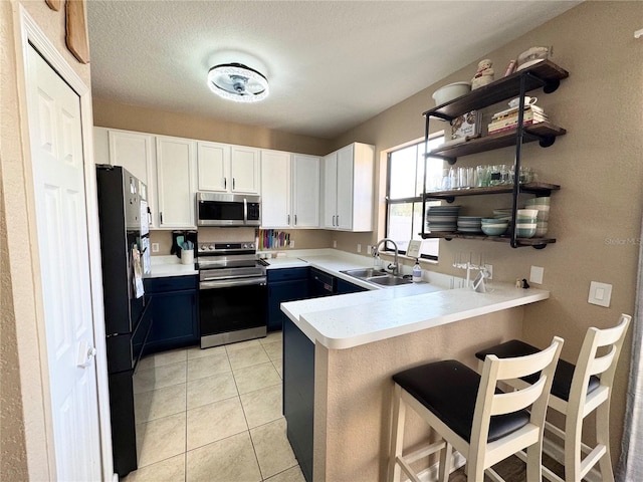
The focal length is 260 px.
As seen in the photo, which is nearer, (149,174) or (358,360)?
(358,360)

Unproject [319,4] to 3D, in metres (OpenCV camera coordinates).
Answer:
(-0.01, -1.37, 1.53)

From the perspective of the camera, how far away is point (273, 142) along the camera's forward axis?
3664mm

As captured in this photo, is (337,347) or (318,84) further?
(318,84)

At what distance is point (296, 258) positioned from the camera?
3.83 metres

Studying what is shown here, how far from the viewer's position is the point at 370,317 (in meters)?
1.21

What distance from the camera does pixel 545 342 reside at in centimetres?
168

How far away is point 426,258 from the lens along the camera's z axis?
2586mm

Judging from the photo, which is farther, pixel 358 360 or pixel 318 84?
pixel 318 84

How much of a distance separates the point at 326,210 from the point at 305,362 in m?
2.51

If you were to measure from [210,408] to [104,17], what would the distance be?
107 inches

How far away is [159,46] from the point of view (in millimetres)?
1908

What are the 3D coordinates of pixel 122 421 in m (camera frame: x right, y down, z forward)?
(-1.08, 0.98, 1.43)

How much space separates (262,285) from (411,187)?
1.99m

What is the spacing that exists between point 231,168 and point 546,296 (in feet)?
10.5

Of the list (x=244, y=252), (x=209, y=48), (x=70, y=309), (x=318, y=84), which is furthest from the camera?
(x=244, y=252)

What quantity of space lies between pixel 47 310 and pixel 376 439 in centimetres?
141

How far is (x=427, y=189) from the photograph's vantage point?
7.38 feet

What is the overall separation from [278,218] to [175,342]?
6.06 feet

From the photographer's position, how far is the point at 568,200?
1.57 meters

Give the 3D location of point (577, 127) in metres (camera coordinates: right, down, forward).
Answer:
(1.47, -0.66, 1.52)

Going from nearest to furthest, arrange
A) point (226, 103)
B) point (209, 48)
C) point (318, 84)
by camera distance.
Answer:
point (209, 48) < point (318, 84) < point (226, 103)

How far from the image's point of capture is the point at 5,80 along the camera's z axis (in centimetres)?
65
